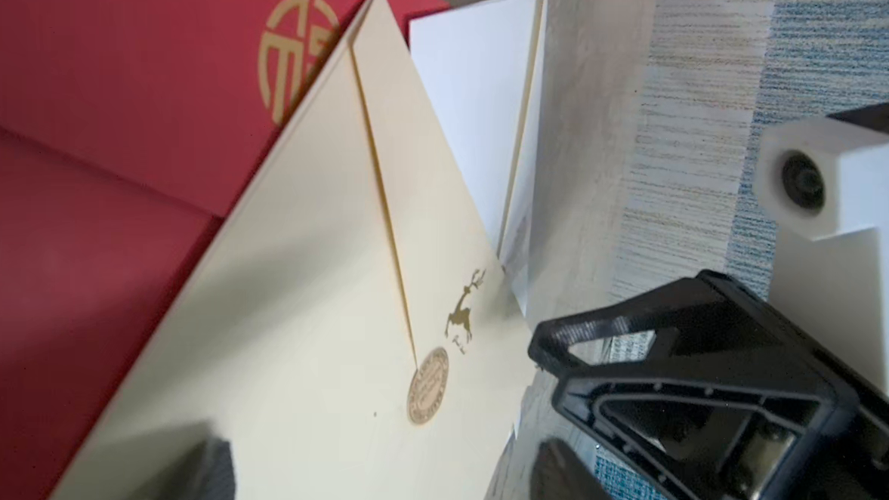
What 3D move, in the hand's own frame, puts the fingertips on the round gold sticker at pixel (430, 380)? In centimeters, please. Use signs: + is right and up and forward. [1.4, -4.9, 6.3]
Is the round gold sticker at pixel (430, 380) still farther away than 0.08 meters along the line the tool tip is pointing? No
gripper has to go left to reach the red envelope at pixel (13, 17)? Yes
